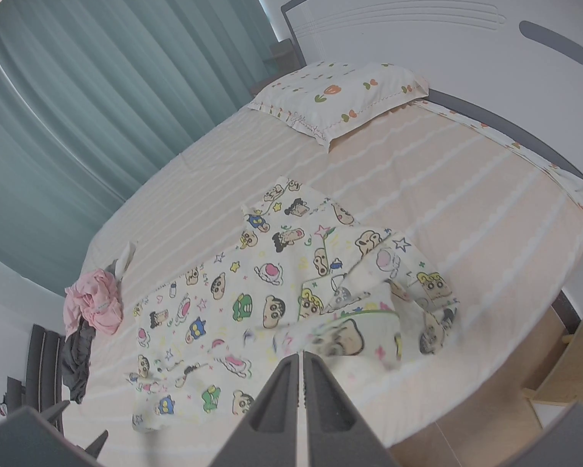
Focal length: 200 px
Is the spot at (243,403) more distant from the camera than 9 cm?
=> Yes.
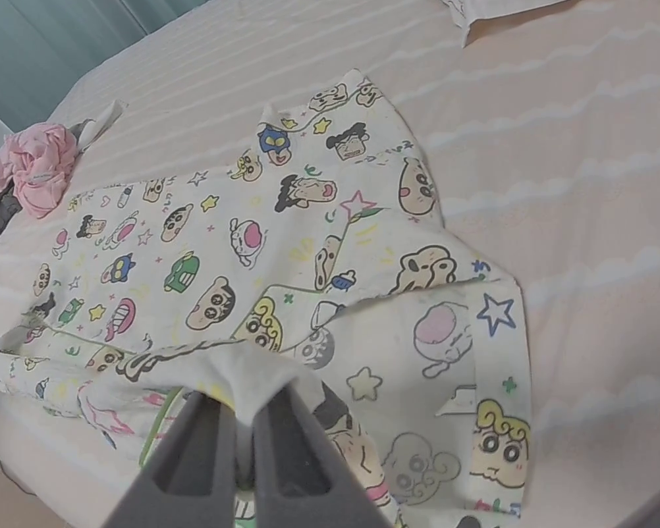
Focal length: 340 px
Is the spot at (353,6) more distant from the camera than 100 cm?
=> No.
